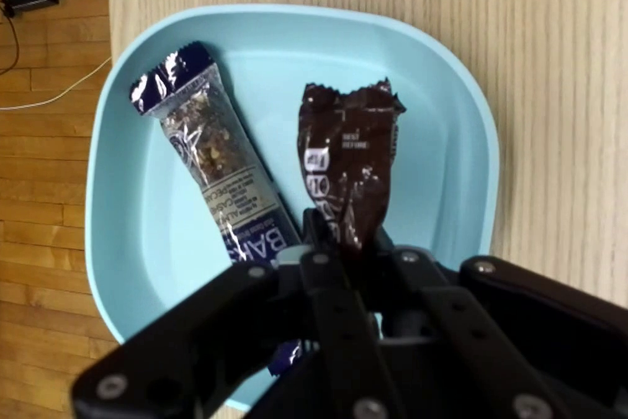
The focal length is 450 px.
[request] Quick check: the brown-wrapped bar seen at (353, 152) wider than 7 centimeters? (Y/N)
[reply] N
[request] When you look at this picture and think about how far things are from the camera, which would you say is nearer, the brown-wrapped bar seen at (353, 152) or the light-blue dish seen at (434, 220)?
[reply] the brown-wrapped bar
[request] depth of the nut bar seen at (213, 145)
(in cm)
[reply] 21.8 centimeters
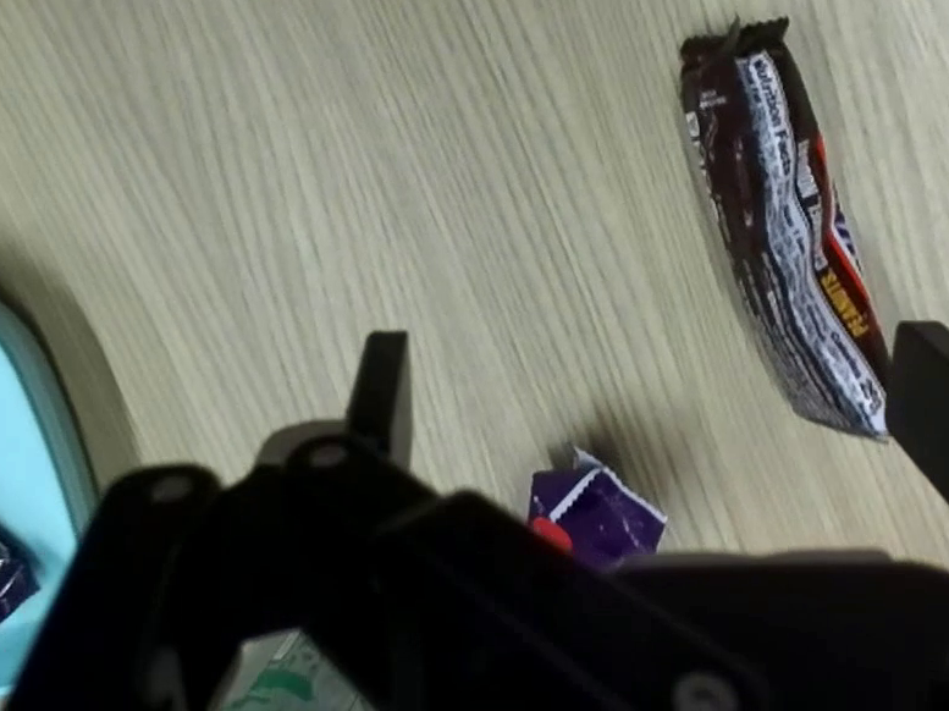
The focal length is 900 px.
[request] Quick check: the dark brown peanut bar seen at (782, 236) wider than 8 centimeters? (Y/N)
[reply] N
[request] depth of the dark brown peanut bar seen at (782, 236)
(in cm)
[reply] 24.8 centimeters
